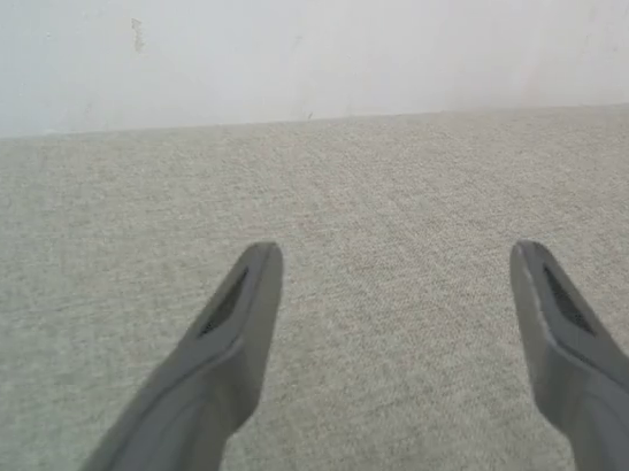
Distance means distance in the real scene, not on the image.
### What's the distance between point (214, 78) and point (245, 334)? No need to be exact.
approx 37 cm

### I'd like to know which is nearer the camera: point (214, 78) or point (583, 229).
Looks like point (583, 229).

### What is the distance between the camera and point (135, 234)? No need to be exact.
19 cm or so.

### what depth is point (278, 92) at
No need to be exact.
Somewhere near 44 cm.

